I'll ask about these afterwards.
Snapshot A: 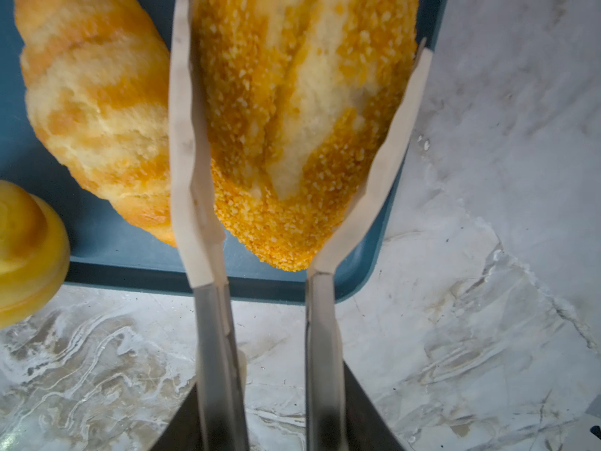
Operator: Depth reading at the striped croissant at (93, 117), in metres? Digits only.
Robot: 0.089
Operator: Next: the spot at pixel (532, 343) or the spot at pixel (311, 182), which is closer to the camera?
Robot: spot at pixel (311, 182)
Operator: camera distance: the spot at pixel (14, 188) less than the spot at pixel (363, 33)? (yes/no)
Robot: no
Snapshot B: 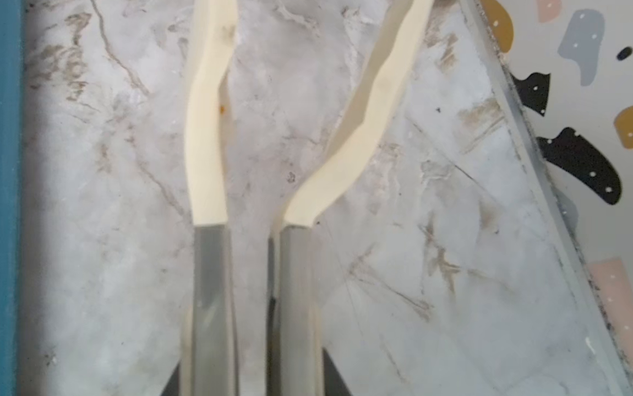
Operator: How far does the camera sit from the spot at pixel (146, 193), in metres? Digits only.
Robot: 0.147
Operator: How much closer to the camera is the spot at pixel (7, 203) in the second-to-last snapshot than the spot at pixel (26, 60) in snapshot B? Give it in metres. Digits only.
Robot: 0.042
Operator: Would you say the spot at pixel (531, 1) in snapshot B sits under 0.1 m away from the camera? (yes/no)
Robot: no
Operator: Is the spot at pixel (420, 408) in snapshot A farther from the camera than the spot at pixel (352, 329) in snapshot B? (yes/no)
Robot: yes
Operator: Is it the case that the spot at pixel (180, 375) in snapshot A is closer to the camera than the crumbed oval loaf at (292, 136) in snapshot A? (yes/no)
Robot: no
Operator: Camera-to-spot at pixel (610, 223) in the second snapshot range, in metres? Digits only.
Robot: 0.250
